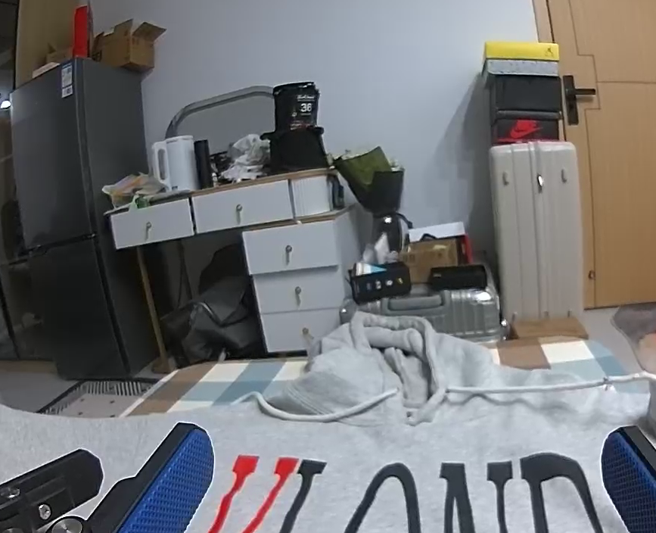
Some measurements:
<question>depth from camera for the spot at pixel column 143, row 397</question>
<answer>611 millimetres from the camera.</answer>
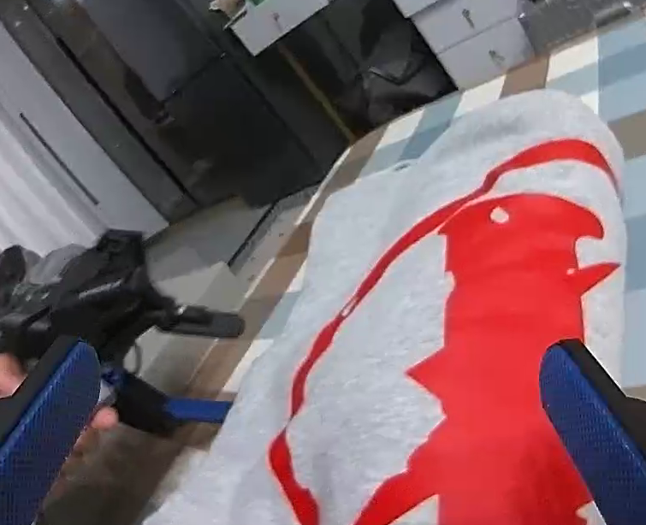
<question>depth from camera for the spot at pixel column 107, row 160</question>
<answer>2633 millimetres from the camera.</answer>
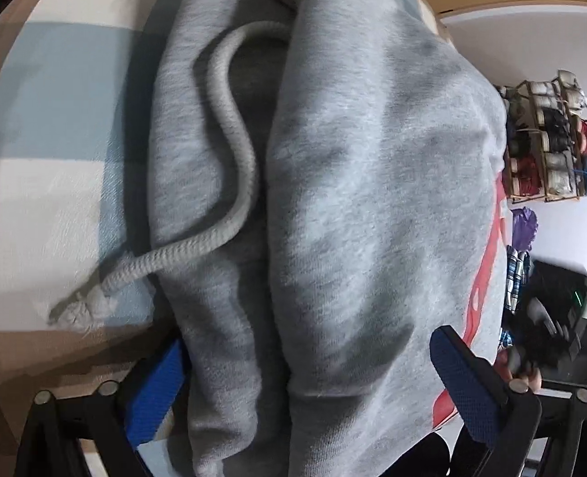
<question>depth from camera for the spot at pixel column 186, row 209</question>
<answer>86 millimetres from the camera.</answer>
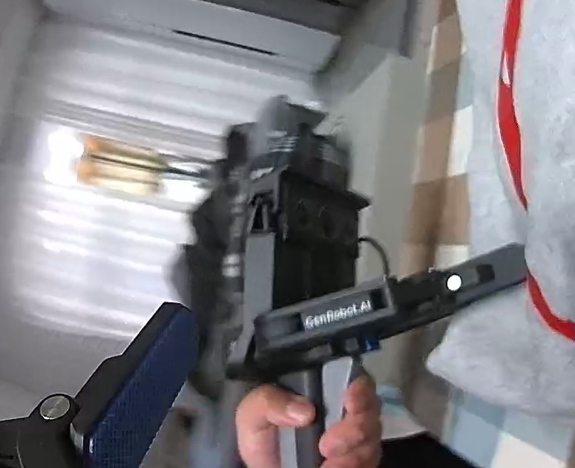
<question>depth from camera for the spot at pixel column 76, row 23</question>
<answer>2868 millimetres from the camera.</answer>
